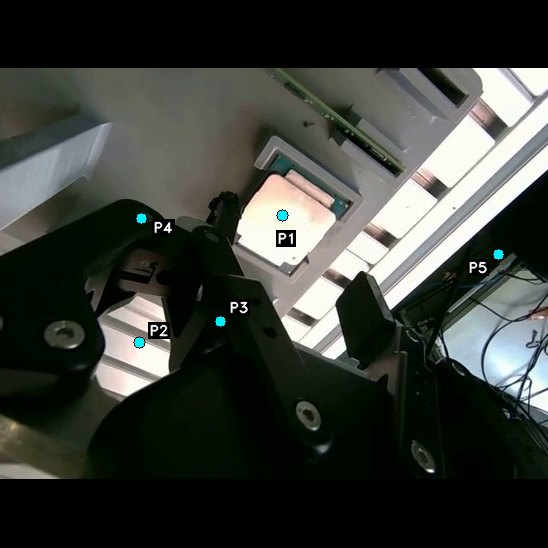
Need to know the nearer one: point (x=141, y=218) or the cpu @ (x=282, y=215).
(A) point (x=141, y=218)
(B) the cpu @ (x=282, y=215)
(A)

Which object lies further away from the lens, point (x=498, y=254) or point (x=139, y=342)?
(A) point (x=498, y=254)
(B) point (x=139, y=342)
(A)

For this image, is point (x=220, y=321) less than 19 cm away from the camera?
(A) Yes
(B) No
(A)

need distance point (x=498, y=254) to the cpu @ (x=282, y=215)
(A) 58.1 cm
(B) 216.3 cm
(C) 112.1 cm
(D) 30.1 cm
(C)

